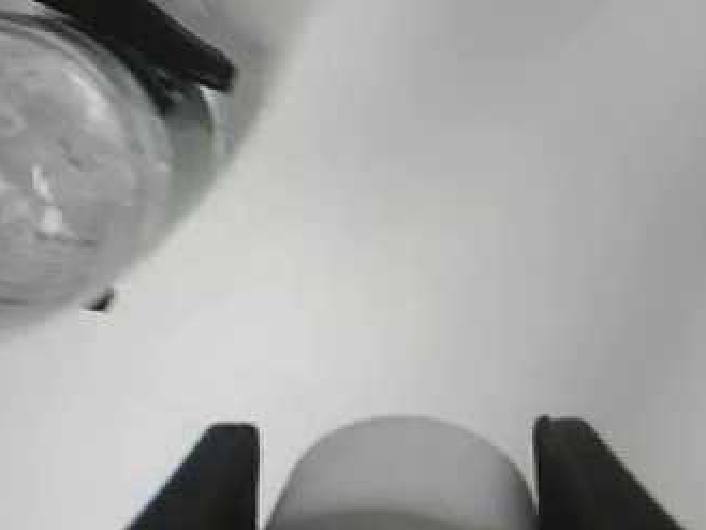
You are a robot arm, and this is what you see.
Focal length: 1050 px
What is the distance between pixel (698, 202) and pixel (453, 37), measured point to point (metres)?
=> 0.079
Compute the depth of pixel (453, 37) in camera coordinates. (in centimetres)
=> 27.3
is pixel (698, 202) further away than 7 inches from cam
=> yes
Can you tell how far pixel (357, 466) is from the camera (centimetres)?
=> 10.6
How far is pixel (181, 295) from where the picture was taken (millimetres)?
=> 294
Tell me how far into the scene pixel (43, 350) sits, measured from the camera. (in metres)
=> 0.299
